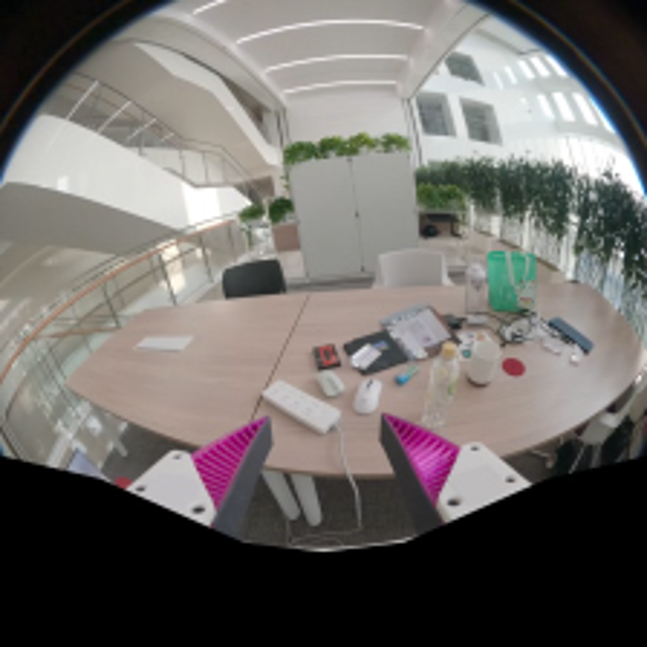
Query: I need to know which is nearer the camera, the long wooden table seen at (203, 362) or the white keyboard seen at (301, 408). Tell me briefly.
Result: That would be the white keyboard.
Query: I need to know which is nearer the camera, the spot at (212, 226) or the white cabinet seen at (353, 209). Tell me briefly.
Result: That would be the white cabinet seen at (353, 209).
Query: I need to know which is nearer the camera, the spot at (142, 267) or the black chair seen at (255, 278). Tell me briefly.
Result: That would be the black chair seen at (255, 278).
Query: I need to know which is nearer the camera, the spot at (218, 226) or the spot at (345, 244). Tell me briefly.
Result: That would be the spot at (345, 244).
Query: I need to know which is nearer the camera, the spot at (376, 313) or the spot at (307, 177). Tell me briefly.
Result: That would be the spot at (376, 313).
